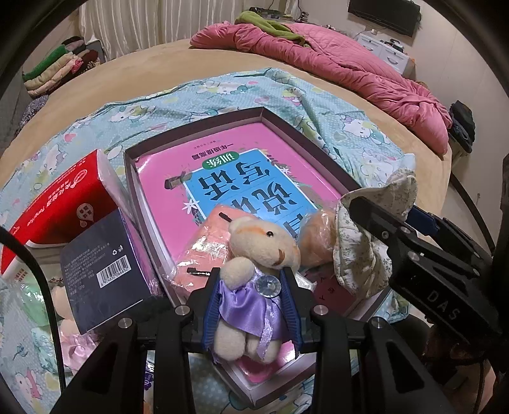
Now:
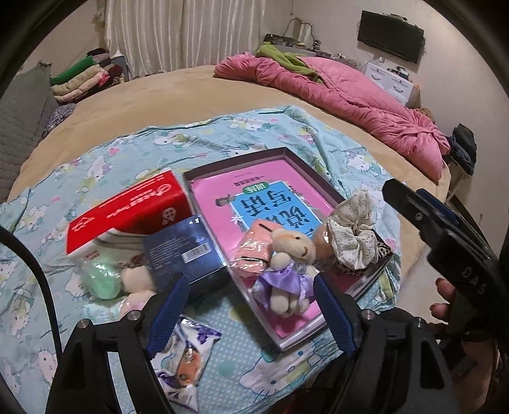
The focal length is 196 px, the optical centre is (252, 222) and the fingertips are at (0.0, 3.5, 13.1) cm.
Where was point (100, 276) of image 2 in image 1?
[28, 300]
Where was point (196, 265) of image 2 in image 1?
[110, 292]
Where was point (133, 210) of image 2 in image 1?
[47, 213]
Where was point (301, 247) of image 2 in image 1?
[272, 251]
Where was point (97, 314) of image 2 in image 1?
[42, 341]
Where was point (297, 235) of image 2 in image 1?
[270, 229]
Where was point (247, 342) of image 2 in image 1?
[209, 383]
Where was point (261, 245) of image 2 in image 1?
[217, 249]
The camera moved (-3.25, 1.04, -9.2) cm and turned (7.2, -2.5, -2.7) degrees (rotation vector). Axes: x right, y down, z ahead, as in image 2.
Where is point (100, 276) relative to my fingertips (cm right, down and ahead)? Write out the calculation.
In image 1: (28, 300)
Lens distortion: too large to triangulate
Depth by eye ≈ 16.3 cm
Right of the camera ≈ -17.0 cm
Down from the camera ≈ 5.9 cm
Offset = (right, down, depth) − fingertips = (-17.0, 5.9, 16.3) − (0.0, 3.5, 13.1) = (-17.0, 2.4, 3.2) cm
Would closing now pinch that exact spot? no
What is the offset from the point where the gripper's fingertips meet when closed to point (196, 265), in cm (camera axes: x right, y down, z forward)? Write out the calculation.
In image 1: (110, 292)
Lens distortion: too large to triangulate
Depth by eye ≈ 18.7 cm
Right of the camera ≈ -5.7 cm
Down from the camera ≈ 4.3 cm
Offset = (right, down, depth) − fingertips = (-5.7, 4.3, 18.7) − (0.0, 3.5, 13.1) = (-5.7, 0.8, 5.6) cm
Would closing now pinch that exact spot? no
